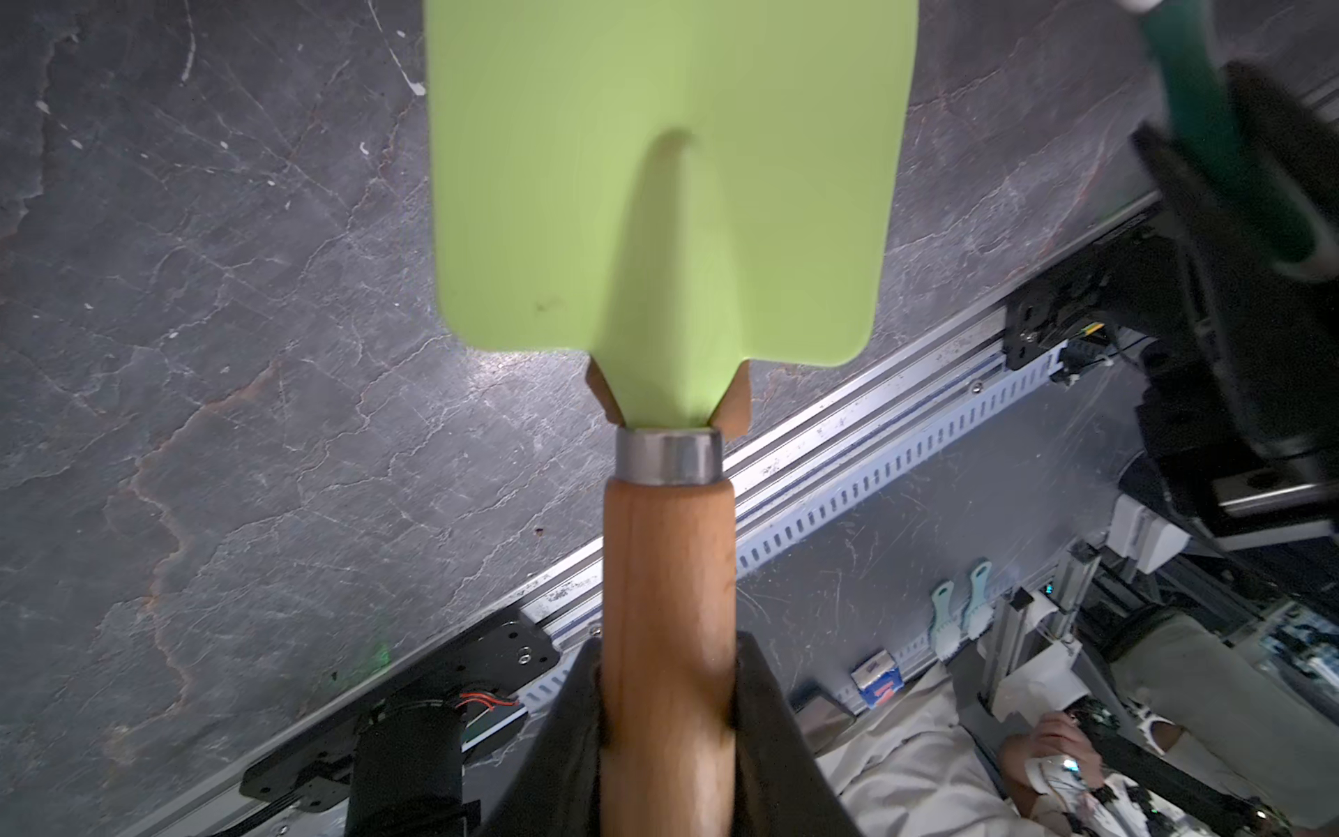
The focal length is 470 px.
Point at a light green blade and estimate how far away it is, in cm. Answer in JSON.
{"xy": [667, 146], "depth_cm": 7.0}
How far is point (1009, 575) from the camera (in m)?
0.63
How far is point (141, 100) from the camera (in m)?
0.14
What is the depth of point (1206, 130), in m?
0.10
